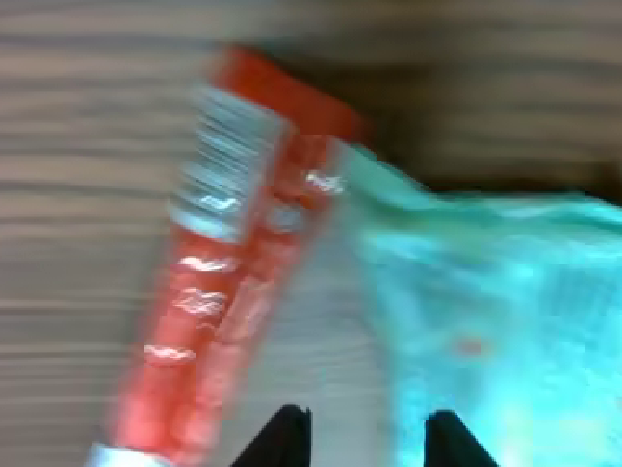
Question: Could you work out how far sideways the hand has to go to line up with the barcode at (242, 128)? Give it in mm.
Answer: left 30 millimeters

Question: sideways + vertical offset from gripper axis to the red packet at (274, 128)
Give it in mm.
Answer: left 23 millimeters, up 45 millimeters

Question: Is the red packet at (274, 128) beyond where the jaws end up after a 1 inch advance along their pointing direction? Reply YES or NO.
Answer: YES

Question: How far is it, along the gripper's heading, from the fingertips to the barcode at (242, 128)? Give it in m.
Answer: 0.05 meters

